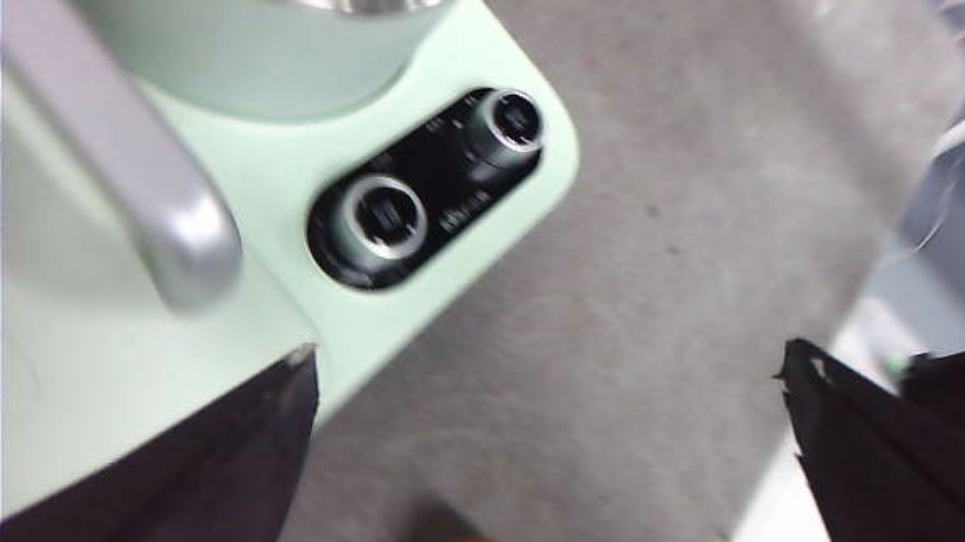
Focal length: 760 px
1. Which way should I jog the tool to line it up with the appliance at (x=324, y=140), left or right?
Left
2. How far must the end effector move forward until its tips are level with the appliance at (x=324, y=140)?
About 20.2 cm
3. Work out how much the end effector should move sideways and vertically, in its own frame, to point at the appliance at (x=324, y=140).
Left: 9.6 cm, then down: 2.5 cm
